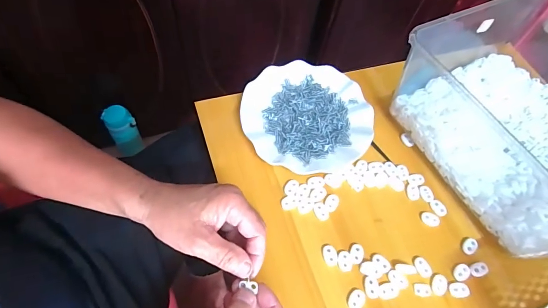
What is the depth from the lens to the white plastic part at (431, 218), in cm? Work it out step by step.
Opposite edges: (420, 214), (439, 224)
Real size parallel to the image plane ≈ 2.7 cm
Size in the image = √((439 − 420)² + (224 − 214)²) = 21 px
Focal length ≈ 340 px
Distance from the camera = focal length × real size / size in the image = 340 × 2.7 / 21 = 43.7 cm
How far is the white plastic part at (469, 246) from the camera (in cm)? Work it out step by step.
Opposite edges: (469, 237), (469, 255)
Real size parallel to the image plane ≈ 2.2 cm
Size in the image = 255 − 237 = 18 px
Distance from the camera = focal length × real size / size in the image = 340 × 2.2 / 18 = 41.6 cm
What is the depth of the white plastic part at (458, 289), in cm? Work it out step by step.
Opposite edges: (448, 290), (469, 290)
Real size parallel to the image plane ≈ 2.4 cm
Size in the image = 469 − 448 = 21 px
Distance from the camera = focal length × real size / size in the image = 340 × 2.4 / 21 = 38.9 cm
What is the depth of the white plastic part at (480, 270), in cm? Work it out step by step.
Opposite edges: (469, 269), (488, 269)
Real size parallel to the image plane ≈ 2.3 cm
Size in the image = 488 − 469 = 19 px
Distance from the camera = focal length × real size / size in the image = 340 × 2.3 / 19 = 41.2 cm
